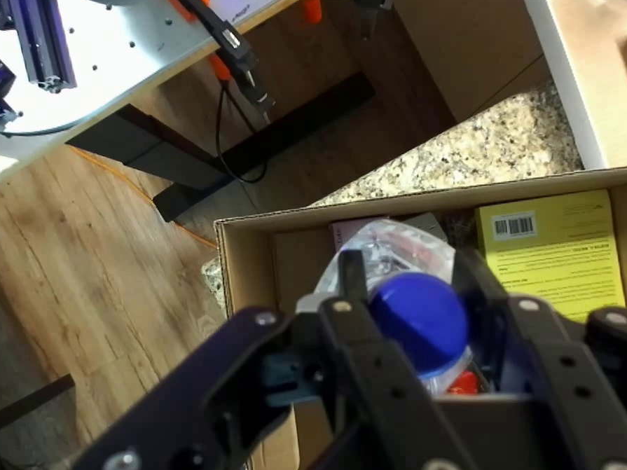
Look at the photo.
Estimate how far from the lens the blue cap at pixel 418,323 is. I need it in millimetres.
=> Depth: 142 millimetres.
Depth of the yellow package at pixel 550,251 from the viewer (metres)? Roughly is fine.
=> Around 0.55 metres.
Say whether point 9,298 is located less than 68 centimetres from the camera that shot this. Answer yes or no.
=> No
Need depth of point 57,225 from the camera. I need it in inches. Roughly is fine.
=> It's roughly 59 inches from the lens.
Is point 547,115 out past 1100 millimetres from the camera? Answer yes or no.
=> No
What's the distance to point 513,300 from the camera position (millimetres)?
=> Somewhere near 130 millimetres.
